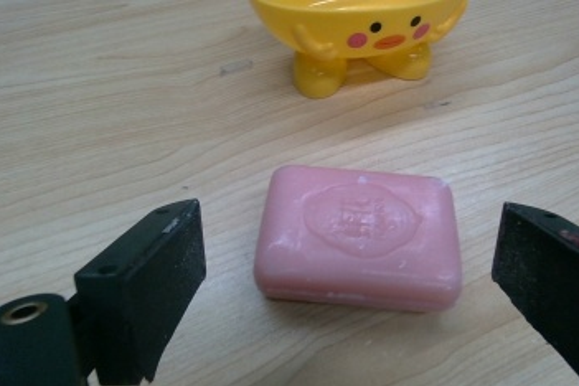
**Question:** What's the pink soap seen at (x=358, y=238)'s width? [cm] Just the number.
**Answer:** 5.3

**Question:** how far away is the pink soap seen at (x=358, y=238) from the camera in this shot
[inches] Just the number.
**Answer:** 5.2

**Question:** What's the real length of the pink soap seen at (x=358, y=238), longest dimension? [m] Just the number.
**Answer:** 0.074

